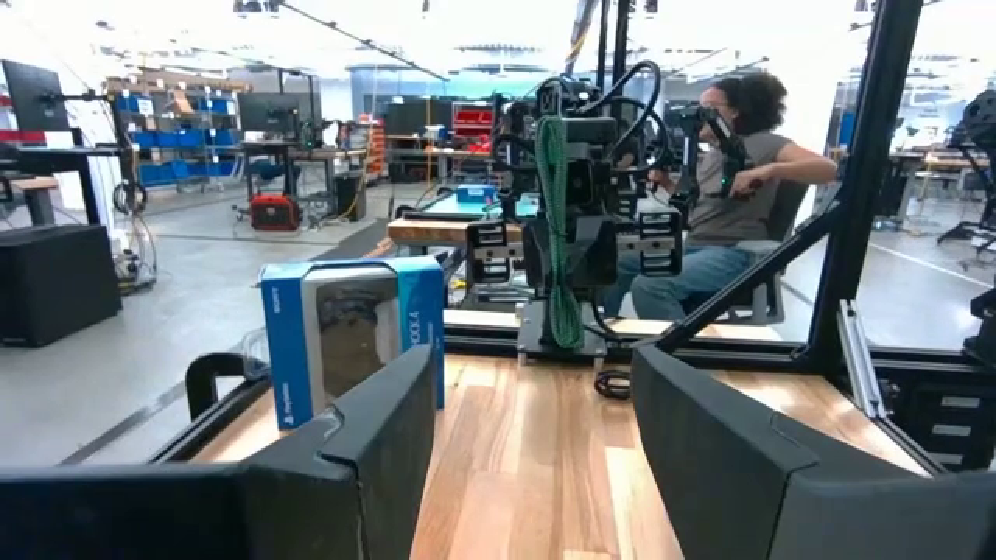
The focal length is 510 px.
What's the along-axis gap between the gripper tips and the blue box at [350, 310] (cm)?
Around 38.8 cm.
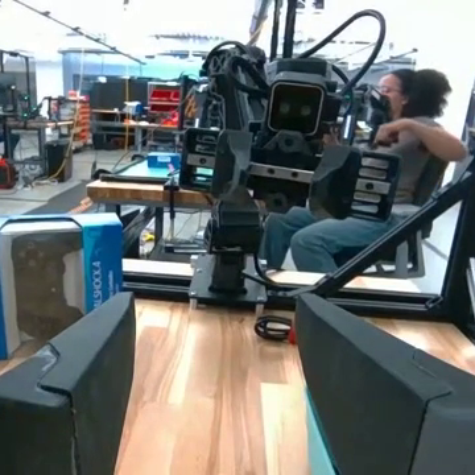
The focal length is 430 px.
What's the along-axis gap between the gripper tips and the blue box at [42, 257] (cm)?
Around 37.6 cm.
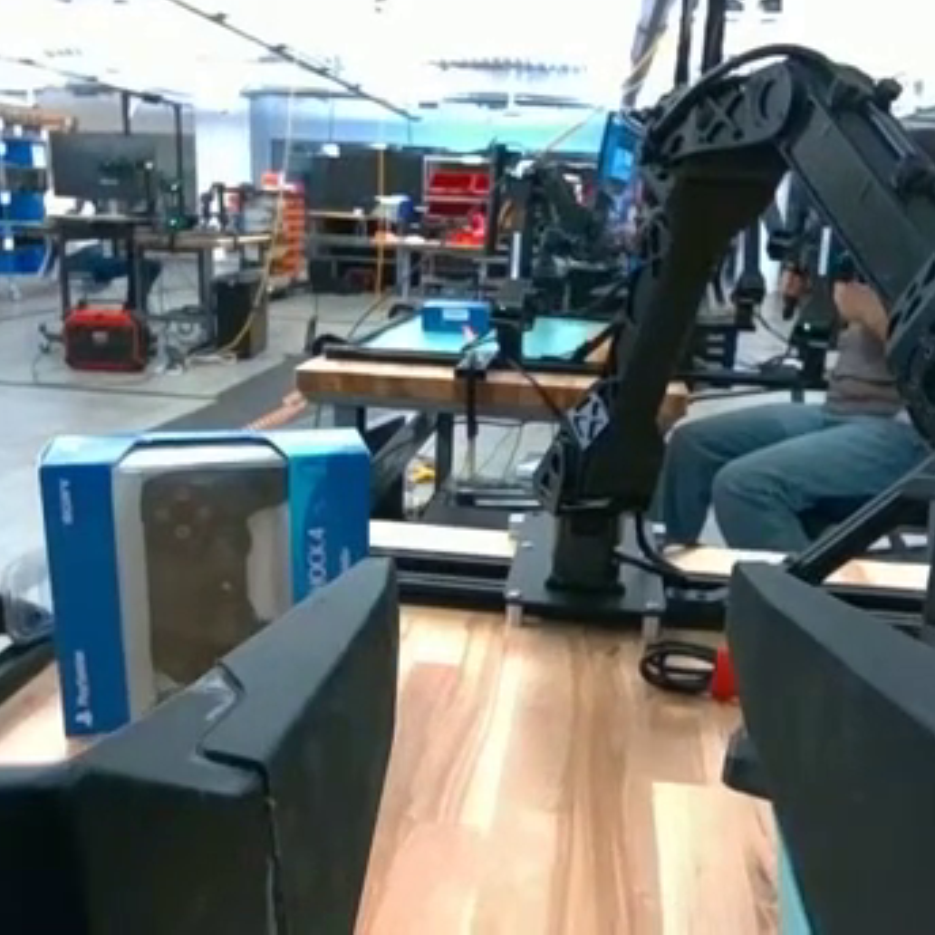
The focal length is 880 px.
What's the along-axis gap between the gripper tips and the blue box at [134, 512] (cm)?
Around 35.5 cm.
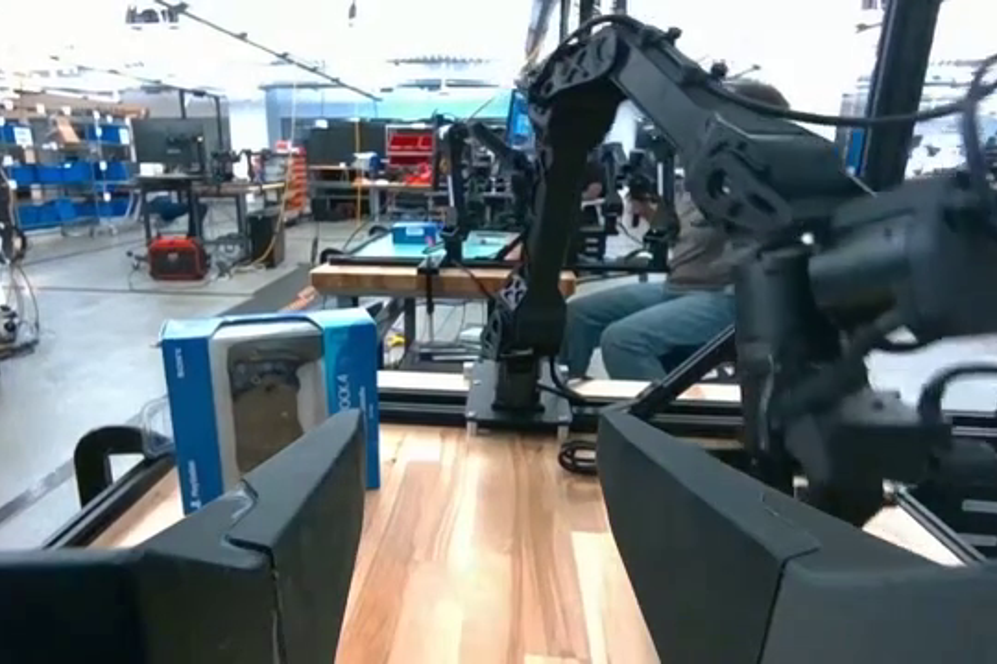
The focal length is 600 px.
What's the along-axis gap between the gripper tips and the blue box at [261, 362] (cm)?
Around 38.6 cm.
